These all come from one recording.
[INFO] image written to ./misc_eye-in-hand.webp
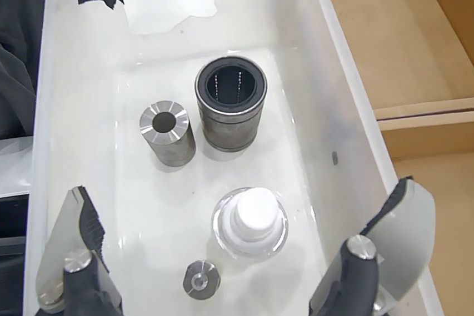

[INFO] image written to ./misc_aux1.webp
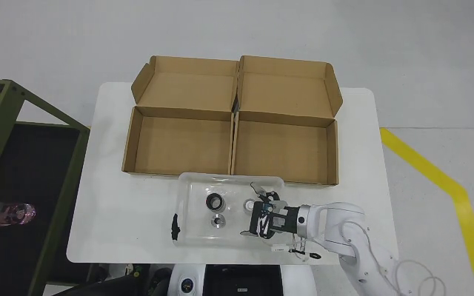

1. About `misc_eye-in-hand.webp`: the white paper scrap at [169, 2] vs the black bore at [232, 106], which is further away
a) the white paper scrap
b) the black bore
a
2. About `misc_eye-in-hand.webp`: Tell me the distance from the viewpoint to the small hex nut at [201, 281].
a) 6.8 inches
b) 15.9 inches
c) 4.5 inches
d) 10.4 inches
a
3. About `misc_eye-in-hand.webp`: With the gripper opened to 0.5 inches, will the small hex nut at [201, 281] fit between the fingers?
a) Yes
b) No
b
